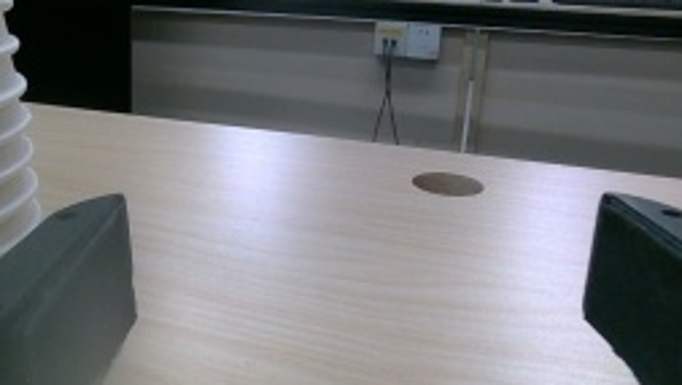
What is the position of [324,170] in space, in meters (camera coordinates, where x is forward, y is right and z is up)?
(0.437, -0.013, 0.016)

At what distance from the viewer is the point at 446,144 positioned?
1.626 metres

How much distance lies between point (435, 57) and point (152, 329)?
1.407 m

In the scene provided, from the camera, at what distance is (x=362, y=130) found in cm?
168.0

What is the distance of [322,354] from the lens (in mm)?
223

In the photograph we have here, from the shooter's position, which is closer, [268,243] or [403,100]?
[268,243]

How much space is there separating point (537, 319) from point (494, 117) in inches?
53.99

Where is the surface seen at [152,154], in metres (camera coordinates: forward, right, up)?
(0.453, -0.149, 0.030)

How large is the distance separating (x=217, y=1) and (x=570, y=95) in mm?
961

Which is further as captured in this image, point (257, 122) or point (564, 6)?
point (257, 122)

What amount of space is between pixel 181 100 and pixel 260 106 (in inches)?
10.29

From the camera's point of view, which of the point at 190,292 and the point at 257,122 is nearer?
the point at 190,292

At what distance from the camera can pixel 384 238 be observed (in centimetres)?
33.0

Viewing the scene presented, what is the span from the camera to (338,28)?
160.2cm

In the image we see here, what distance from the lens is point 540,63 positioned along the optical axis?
149.1 centimetres

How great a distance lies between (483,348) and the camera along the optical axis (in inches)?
9.16

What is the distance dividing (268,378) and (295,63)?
1527 millimetres

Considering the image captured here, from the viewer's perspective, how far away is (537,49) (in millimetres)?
1483

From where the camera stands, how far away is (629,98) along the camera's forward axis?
1.456 metres

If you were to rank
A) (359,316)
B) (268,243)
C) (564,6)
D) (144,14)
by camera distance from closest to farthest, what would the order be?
1. (359,316)
2. (268,243)
3. (564,6)
4. (144,14)

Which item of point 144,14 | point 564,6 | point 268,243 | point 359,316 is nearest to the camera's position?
point 359,316

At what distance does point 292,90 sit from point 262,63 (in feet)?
0.384

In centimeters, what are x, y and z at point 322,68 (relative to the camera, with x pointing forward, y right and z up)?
(165.3, -5.6, 35.0)
